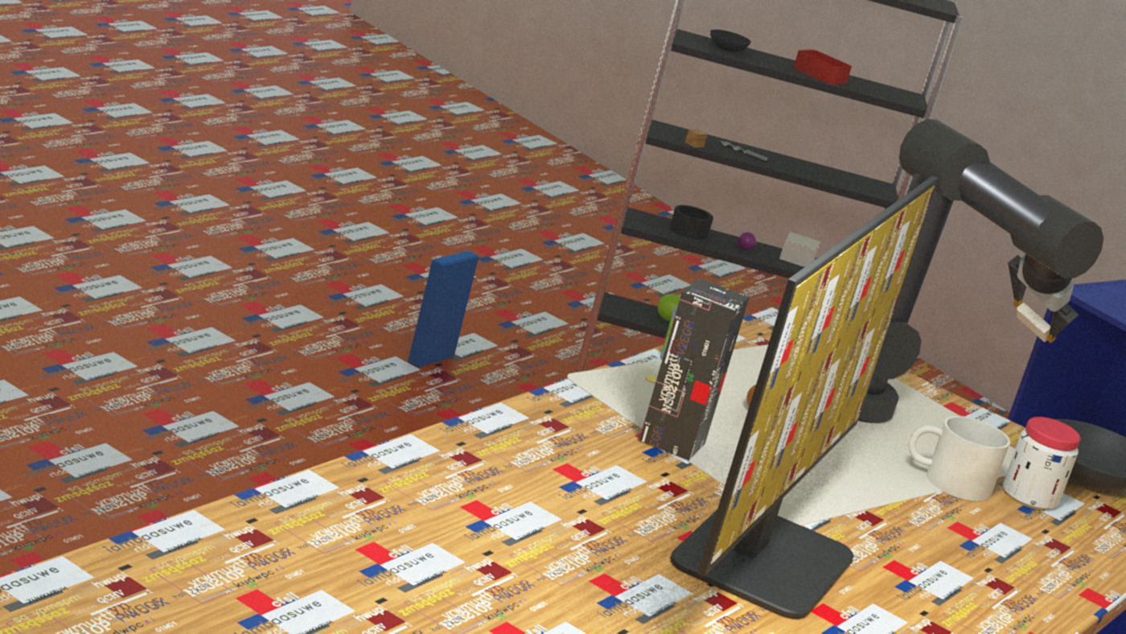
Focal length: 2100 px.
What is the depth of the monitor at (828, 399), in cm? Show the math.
Physical size ~ 53.0 cm
Edges: (743, 599), (921, 184)
Apparent size = sqrt((921 - 743)**2 + (599 - 184)**2) = 452 px
Distance = focal length * physical size / apparent size = 2100 * 53.0 / 452 = 246.2 cm
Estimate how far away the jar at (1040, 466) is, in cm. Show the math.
Physical size ~ 12.1 cm
Edges: (1026, 506), (1057, 420)
Apparent size = sqrt((1057 - 1026)**2 + (506 - 420)**2) = 91 px
Distance = focal length * physical size / apparent size = 2100 * 12.1 / 91 = 279.2 cm
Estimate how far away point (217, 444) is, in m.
4.38
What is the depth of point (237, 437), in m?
4.43
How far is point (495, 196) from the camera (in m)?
6.27
